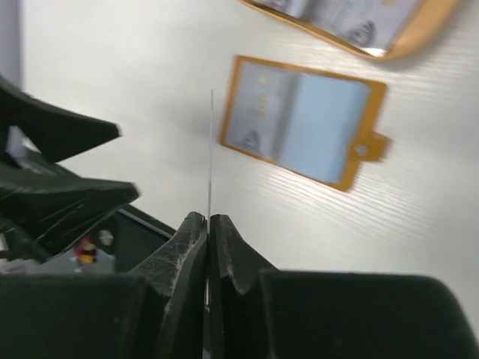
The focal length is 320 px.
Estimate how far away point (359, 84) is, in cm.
28.3
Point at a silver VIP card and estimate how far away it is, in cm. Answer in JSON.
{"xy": [367, 22], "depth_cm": 27.5}
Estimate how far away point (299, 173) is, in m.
0.332
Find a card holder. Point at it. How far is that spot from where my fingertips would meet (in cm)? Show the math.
Where the fingertips would meet: at (208, 217), depth: about 14.9 cm
Card holder: at (303, 110), depth: about 31.4 cm
Forward = object depth - fingertip depth = 31.4 - 14.9 = 16.5 cm
Right of the fingertips: about 9.0 cm
Down from the fingertips: about -8.4 cm
Straight-line distance = sqrt(forward^2 + right^2 + down^2) = sqrt(16.5^2 + 9.0^2 + (-8.4)^2) = 20.6 cm
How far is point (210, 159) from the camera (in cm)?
40.3
